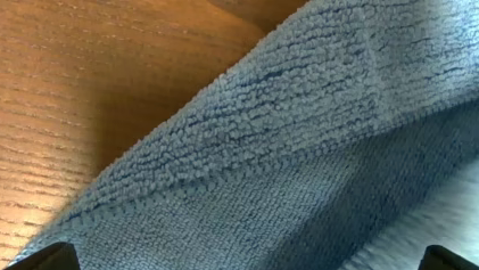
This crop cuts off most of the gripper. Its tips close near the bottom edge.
How would you describe where the cloth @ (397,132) is, relative to the fingers, on all three gripper axes?
Options: right 6 cm, up 1 cm and forward 5 cm | left 6 cm, up 1 cm and forward 5 cm
Answer: right 6 cm, up 1 cm and forward 5 cm
